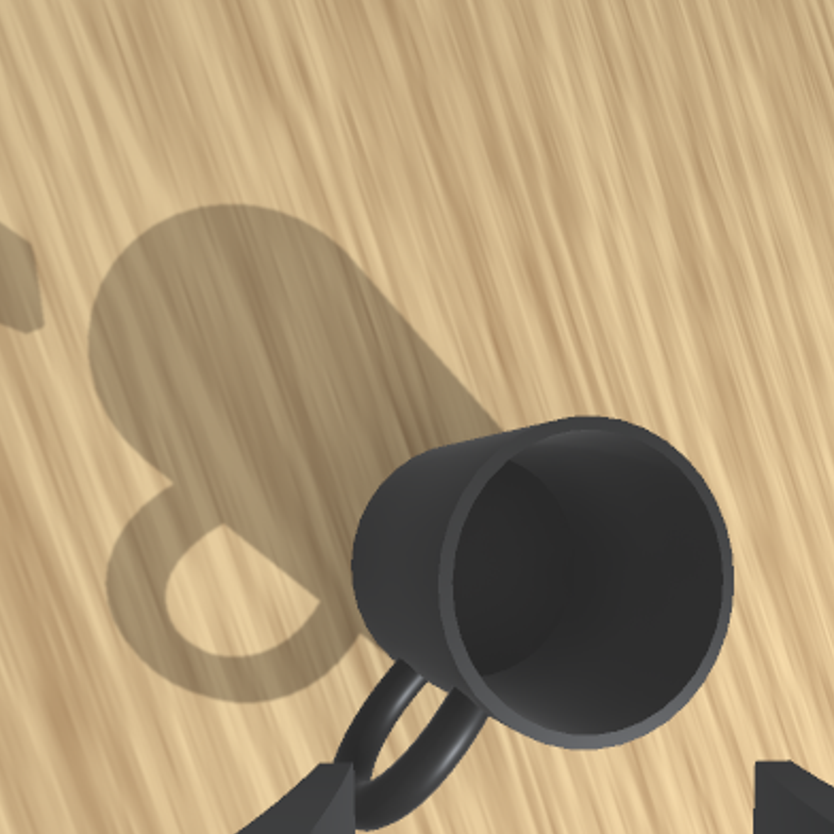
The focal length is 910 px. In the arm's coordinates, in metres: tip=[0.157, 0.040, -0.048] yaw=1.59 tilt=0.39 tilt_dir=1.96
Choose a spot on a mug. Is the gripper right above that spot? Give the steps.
Mug: pixel (539, 596)
Spot straight below the gripper: (451, 736)
Offset right in the picture: about 0.049 m
Offset up in the picture: about 0.021 m
Picture right, in the arm's axes = (cos(yaw), sin(yaw)) = (cos(1.59), sin(1.59)) = (-0.019, 1.000)
Picture up, in the arm's axes = (-sin(yaw), cos(yaw)) = (-1.000, -0.019)
Move = offset right * picture right + offset up * picture up = 0.049 * (-0.019, 1.000) + 0.021 * (-1.000, -0.019) = (-0.022, 0.049) m
New position = tip + move = (0.157, 0.040) + (-0.022, 0.049) = (0.135, 0.089) m
Length of the move = sqrt((-0.022)^2 + 0.049^2) = 0.054 m
Lined up (within 0.02 m)? 0.054 >= 0.02, so no
